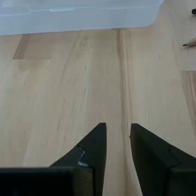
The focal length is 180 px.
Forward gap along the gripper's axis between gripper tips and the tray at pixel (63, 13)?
13.4 cm

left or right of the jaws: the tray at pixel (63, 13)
left

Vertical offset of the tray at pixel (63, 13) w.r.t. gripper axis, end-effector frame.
8.0 cm up

